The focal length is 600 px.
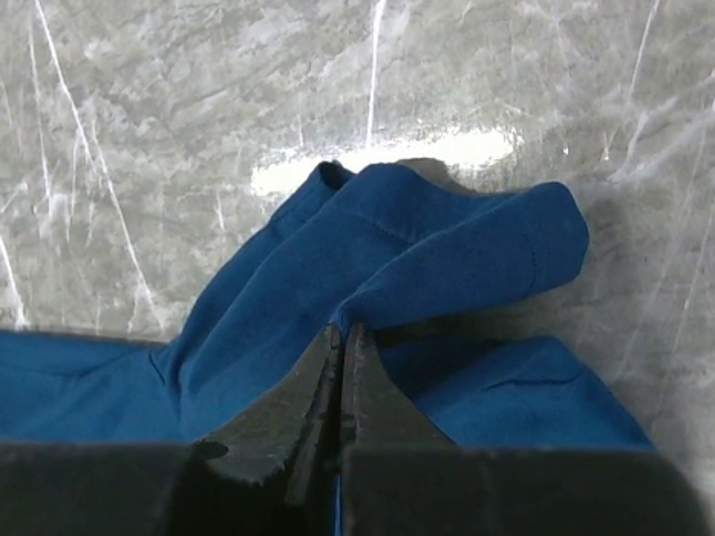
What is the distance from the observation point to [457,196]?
0.222m

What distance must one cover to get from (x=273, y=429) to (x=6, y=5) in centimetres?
33.3

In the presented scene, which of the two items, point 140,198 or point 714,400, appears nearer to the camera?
point 714,400

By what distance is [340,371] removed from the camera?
115 mm

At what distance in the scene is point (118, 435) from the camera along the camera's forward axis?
35.4 cm

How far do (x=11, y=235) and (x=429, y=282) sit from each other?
11.53 inches

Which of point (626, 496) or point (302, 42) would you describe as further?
point (302, 42)

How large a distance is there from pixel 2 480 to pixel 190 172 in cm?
26.4

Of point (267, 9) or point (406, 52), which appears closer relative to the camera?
point (406, 52)

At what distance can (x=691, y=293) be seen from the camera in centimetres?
19.7

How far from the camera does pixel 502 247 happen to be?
18.9 cm

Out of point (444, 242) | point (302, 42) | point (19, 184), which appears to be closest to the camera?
point (444, 242)

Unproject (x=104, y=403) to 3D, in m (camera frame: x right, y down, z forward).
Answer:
(-0.148, 0.079, 0.354)

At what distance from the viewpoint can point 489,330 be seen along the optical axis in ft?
0.761

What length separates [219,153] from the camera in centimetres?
27.4

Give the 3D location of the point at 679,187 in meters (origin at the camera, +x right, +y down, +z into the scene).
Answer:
(0.104, -0.026, 0.192)

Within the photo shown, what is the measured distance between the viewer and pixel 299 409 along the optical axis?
0.092 metres

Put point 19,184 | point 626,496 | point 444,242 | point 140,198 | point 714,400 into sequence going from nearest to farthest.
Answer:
point 626,496
point 444,242
point 714,400
point 140,198
point 19,184

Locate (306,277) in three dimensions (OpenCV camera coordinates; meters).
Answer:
(-0.020, 0.004, 0.234)

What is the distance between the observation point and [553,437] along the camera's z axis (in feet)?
0.689

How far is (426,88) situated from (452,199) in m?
0.043

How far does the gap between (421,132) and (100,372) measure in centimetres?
24.2
